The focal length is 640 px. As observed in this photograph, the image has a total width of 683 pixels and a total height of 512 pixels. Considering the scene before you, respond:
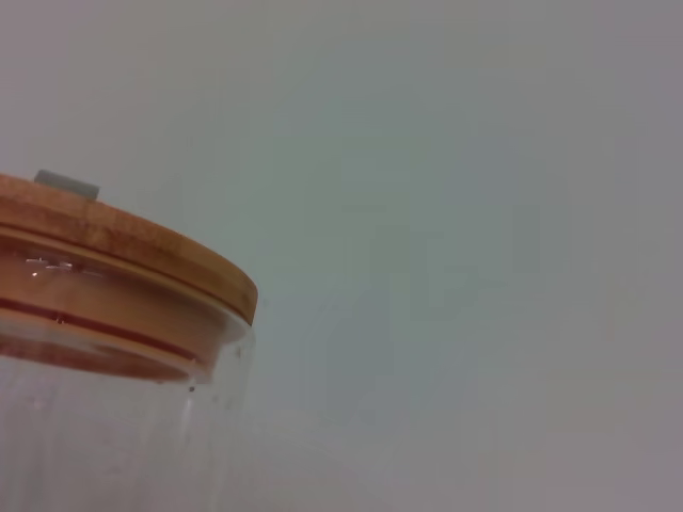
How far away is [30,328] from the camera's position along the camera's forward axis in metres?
0.174

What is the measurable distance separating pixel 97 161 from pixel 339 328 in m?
0.186

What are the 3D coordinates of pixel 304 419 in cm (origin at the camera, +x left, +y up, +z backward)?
(2.4, -8.7, -35.0)

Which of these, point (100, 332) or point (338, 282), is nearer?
point (100, 332)

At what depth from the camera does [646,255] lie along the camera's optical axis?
1.137ft

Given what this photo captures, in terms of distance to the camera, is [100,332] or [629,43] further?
[629,43]

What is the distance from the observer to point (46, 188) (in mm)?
165

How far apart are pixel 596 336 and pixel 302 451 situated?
6.52 inches

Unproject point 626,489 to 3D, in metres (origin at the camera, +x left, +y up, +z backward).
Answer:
(-0.133, -0.110, -0.313)

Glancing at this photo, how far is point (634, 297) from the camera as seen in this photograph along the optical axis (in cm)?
34.2

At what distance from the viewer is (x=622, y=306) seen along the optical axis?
34.2cm

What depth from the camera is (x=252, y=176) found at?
0.397 metres

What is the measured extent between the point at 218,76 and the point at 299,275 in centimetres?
14.4

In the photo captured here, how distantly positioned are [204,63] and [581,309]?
275 mm

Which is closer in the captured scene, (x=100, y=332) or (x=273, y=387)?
(x=100, y=332)

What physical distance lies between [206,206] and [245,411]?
12.6cm

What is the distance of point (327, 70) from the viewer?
1.337 ft

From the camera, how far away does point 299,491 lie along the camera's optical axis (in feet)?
1.104

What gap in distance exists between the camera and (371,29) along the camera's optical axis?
1.344 ft

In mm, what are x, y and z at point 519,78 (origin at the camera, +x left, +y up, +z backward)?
(-101, 107, -384)

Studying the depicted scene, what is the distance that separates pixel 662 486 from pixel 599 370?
0.198ft
